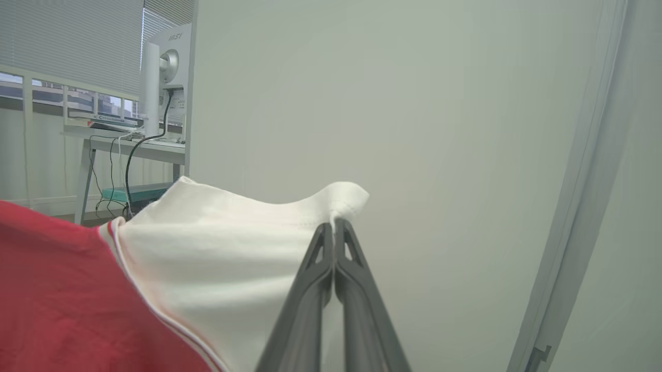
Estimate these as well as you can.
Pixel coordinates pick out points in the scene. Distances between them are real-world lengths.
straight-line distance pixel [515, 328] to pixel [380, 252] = 28 centimeters
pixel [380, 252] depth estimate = 54 centimeters
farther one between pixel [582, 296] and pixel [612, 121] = Pixel [582, 296]
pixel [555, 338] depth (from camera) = 45 centimeters
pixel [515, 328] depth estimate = 46 centimeters
